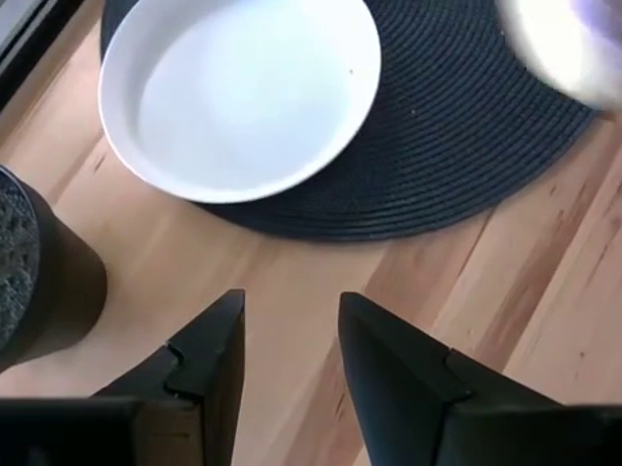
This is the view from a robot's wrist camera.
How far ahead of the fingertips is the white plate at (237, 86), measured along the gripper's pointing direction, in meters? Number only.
0.236
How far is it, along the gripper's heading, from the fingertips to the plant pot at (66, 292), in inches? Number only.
4.4
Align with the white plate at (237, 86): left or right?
left
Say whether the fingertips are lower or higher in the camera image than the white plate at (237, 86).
lower
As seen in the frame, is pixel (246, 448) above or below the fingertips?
below
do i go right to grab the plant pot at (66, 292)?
no
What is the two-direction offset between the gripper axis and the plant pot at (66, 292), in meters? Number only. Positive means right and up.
[-0.113, -0.050]
